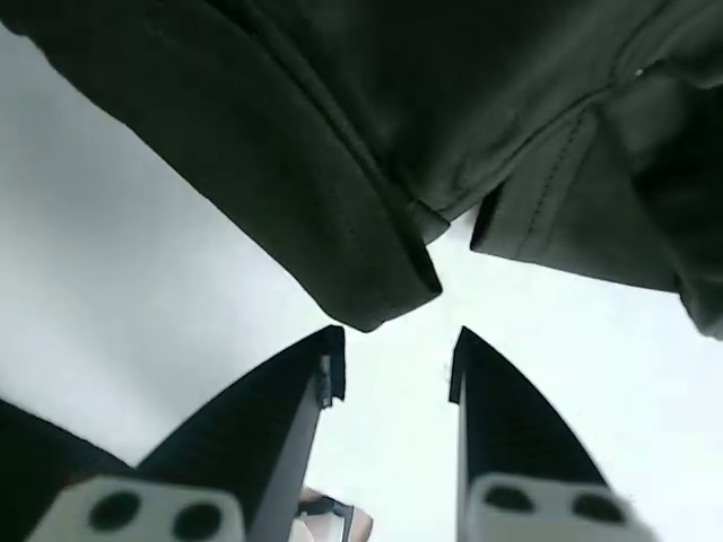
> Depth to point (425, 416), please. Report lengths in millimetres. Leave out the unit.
211
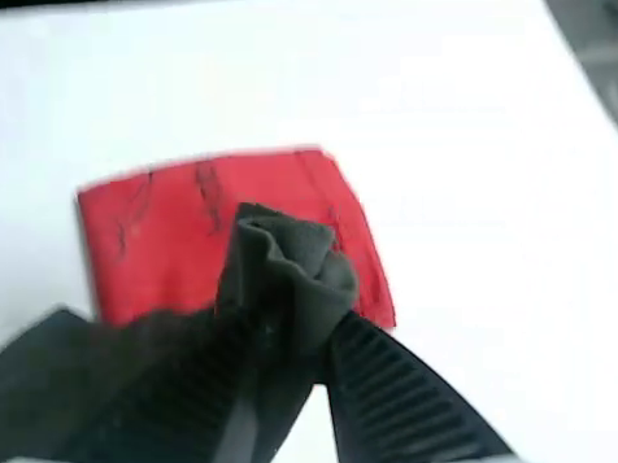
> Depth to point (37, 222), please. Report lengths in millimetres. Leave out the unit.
364
